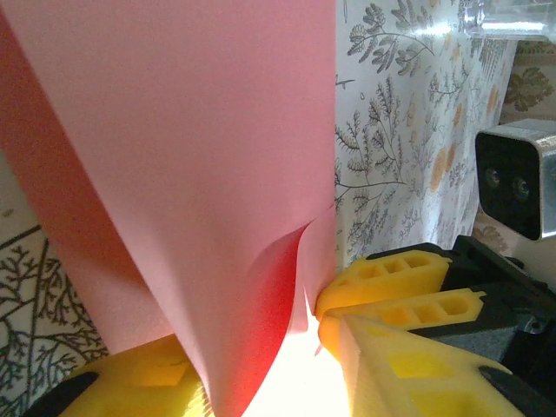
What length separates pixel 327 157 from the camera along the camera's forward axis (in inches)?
5.15

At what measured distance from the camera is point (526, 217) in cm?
13.5

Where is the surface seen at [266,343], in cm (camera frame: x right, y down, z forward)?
(-0.5, 4.8, 12.2)

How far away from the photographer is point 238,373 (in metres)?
0.106

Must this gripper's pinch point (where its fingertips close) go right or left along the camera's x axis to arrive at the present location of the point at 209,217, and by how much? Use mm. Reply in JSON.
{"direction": "left", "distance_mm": 20}

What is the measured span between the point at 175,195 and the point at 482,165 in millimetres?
142

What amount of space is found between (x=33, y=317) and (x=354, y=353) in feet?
0.211

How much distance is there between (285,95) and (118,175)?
0.055 metres

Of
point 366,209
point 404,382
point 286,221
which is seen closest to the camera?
point 404,382

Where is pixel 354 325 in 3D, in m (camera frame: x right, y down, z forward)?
(0.018, 0.028, 0.082)

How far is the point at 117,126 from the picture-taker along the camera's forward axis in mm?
62

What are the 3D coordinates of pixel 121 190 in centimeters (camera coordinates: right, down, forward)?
(-3.1, -0.4, 6.4)

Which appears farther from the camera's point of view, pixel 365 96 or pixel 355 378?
pixel 365 96

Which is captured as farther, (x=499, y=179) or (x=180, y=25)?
(x=499, y=179)

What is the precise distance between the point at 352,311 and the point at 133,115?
11.0 cm

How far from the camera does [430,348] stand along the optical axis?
70 mm

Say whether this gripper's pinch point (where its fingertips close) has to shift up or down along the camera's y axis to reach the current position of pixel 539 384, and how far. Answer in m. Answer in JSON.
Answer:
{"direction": "down", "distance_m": 0.031}

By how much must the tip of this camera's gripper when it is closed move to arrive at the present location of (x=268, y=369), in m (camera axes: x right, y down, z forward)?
(-0.007, 0.027, 0.036)

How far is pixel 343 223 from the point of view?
0.159 meters

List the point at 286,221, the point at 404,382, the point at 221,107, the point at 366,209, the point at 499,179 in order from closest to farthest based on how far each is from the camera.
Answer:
the point at 404,382 < the point at 221,107 < the point at 286,221 < the point at 499,179 < the point at 366,209

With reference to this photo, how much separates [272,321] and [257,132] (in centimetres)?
6.8

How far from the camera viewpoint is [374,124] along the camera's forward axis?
161mm

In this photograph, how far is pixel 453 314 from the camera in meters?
0.132

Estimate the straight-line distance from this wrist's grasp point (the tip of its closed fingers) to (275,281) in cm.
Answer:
2.5

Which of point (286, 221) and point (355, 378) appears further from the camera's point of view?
point (286, 221)

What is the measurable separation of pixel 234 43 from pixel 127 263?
0.056 m

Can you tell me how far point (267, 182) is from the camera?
10.1 cm
